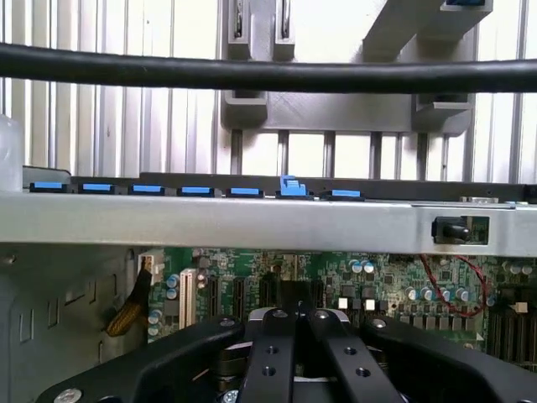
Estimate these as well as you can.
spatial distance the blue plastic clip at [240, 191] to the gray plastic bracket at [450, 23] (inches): 9.1
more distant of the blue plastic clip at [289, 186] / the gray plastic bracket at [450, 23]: gray plastic bracket
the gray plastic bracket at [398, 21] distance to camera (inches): 8.8
